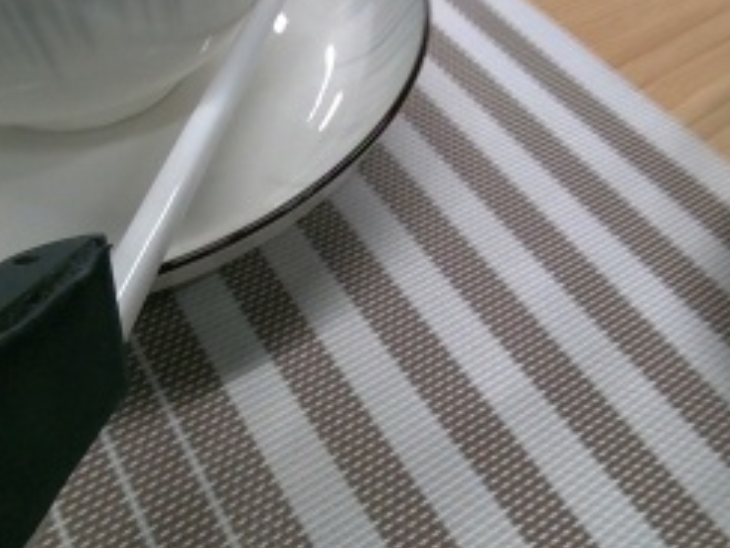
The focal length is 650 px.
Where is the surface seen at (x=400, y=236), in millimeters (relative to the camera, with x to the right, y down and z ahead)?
(9, -9, 160)

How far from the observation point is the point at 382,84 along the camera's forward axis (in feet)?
0.524

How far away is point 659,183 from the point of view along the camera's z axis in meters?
0.173

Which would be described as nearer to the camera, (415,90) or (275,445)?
(275,445)

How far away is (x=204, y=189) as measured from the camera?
6.25 inches

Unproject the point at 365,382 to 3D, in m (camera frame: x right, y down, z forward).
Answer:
(0.000, 0.023, 0.138)

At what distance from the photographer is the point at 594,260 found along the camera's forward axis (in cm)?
15.8

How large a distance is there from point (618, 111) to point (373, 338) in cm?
10.8

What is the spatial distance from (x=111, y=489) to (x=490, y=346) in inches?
3.23

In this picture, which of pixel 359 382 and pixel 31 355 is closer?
pixel 31 355

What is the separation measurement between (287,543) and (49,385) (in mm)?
63

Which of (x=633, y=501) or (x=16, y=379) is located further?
(x=633, y=501)

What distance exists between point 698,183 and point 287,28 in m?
0.127

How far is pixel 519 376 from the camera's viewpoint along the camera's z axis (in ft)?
0.458

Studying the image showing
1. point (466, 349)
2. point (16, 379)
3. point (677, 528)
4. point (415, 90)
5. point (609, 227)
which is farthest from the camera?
point (415, 90)

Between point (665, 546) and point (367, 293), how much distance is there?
0.262ft

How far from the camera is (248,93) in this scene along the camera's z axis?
6.98 inches

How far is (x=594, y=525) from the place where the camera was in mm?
122

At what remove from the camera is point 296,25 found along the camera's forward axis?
0.194 meters

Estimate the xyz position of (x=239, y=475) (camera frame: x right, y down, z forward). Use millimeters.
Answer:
(-24, 39, 126)

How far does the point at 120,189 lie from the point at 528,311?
0.101 metres

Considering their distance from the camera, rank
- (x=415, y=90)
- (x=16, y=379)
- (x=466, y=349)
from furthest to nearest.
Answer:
(x=415, y=90), (x=466, y=349), (x=16, y=379)

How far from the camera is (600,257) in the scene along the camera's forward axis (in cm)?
15.8
